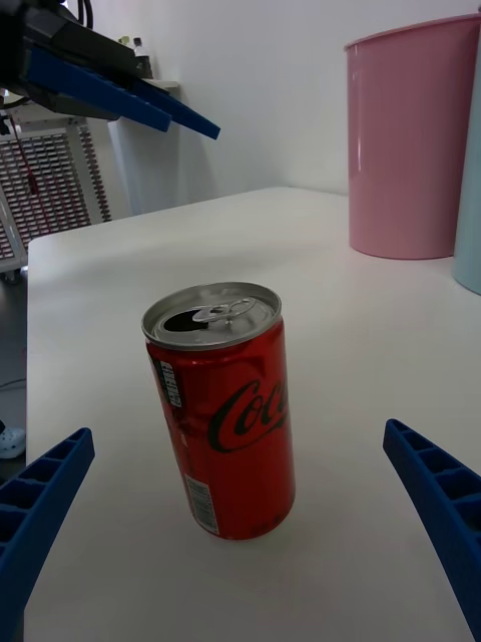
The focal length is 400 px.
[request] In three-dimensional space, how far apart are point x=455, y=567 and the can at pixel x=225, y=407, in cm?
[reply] 7.5 centimetres
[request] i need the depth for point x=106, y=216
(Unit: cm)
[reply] 259.5 centimetres
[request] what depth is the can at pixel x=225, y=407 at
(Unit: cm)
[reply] 13.4 centimetres
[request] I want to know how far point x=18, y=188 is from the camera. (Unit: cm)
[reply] 265.0 centimetres
